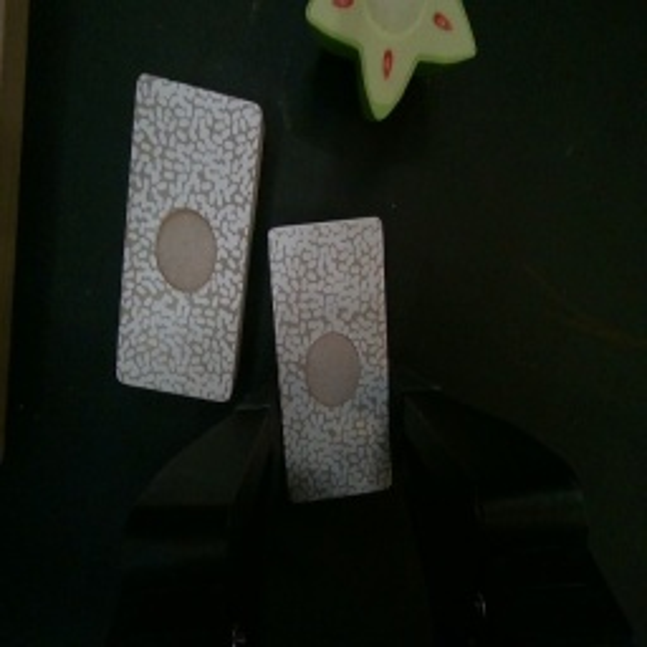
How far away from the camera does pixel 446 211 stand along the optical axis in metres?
0.134

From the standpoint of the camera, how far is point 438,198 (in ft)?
0.437

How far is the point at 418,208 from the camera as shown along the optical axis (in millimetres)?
133
